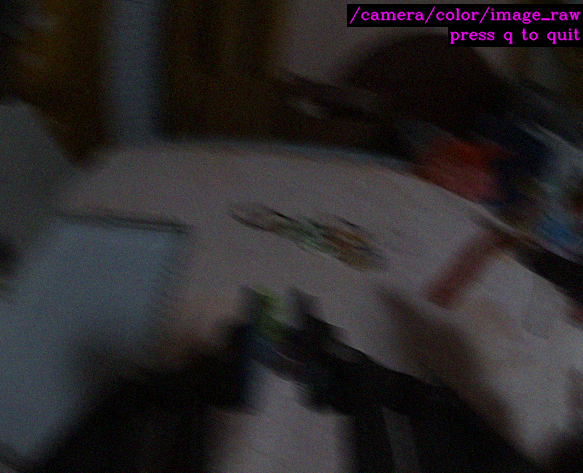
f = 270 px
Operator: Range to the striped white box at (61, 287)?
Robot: 0.23 m
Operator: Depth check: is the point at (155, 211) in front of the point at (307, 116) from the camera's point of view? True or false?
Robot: true
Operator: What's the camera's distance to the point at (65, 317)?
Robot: 0.20 m
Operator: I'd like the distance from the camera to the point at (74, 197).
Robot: 0.37 m
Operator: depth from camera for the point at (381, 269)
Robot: 0.36 m
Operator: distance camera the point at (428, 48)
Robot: 0.93 m
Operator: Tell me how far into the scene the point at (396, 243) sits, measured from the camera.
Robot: 0.41 m
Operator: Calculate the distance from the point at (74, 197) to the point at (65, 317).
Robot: 0.27 m
